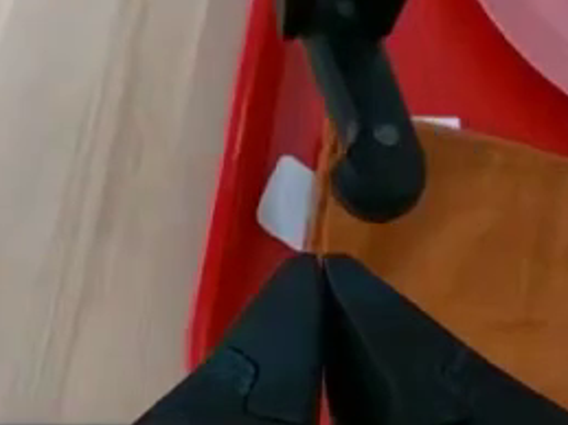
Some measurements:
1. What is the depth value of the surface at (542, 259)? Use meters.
0.326 meters
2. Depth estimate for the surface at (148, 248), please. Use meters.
0.313 meters
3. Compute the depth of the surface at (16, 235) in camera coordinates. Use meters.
0.306 meters
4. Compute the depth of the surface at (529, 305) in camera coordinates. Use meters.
0.321 meters
